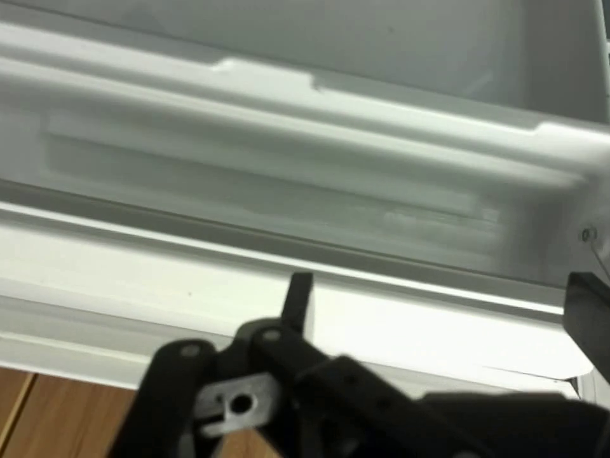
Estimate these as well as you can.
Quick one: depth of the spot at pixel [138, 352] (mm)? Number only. 284
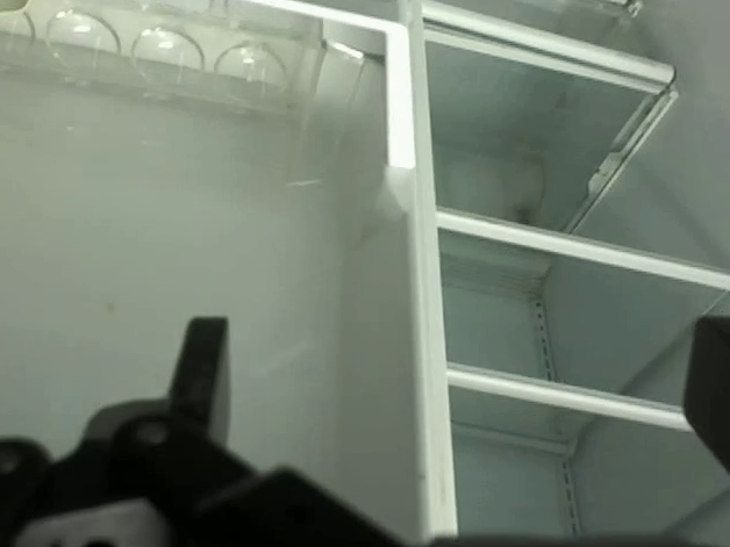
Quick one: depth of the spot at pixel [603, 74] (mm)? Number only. 1185
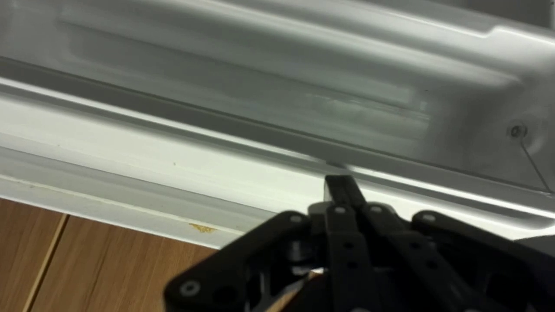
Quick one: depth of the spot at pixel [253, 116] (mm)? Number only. 265
